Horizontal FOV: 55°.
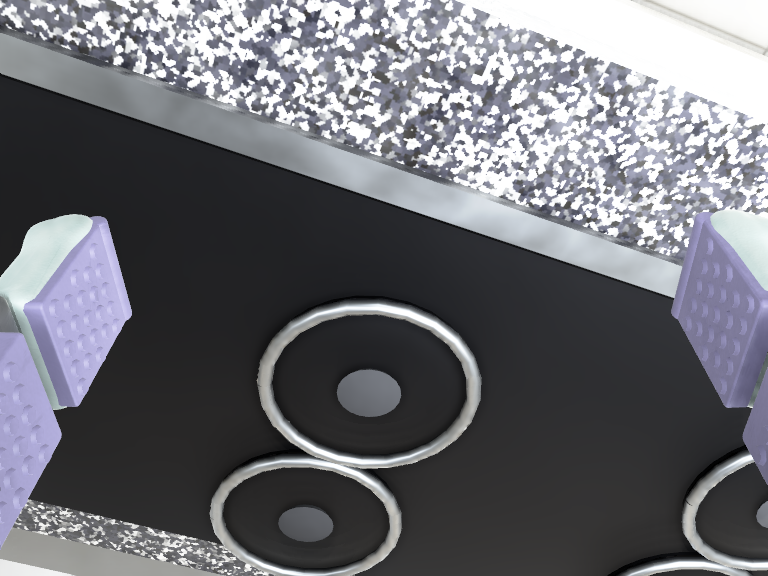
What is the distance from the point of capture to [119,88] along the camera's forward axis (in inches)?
18.10

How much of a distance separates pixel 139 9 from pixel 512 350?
1.175ft

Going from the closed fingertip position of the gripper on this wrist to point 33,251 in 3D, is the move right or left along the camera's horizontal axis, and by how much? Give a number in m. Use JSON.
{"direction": "left", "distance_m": 0.062}

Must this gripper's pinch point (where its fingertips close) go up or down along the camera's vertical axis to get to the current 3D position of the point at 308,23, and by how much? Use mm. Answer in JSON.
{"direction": "up", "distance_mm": 155}

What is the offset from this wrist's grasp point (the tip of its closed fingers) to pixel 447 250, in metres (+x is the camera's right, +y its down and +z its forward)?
(0.043, -0.022, 0.388)

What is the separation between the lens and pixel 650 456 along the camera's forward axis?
645 mm

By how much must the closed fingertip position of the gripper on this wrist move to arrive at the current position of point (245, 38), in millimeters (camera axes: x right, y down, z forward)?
(-88, -148, 310)

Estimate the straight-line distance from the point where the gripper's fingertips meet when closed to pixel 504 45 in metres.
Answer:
0.348

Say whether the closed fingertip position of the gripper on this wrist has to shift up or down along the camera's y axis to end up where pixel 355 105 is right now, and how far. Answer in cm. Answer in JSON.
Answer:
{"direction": "up", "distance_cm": 11.3}

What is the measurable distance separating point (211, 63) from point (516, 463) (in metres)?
0.422

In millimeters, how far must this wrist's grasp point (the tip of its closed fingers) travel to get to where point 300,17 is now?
345

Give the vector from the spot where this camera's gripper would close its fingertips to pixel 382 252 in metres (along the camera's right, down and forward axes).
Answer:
(-0.004, -0.021, 0.390)

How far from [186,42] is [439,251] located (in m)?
0.218

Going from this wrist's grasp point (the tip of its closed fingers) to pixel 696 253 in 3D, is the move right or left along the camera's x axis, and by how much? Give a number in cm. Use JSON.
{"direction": "right", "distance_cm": 5.3}

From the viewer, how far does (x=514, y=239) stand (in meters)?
0.516

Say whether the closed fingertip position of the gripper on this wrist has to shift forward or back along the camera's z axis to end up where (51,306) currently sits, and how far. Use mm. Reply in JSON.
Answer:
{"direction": "back", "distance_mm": 25}

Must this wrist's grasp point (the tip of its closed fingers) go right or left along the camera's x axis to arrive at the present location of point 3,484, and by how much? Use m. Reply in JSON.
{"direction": "left", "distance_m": 0.056}

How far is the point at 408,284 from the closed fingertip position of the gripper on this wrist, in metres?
0.406

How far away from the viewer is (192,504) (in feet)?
2.292

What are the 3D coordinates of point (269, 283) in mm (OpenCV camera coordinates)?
(-86, -3, 548)
